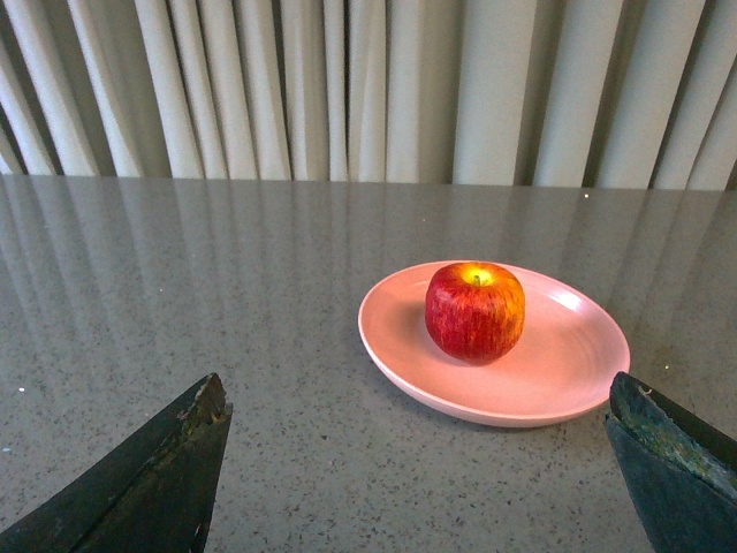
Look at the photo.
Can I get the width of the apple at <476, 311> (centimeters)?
6.8 centimeters

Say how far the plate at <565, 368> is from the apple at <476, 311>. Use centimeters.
9.0 centimeters

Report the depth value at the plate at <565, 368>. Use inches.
13.0 inches

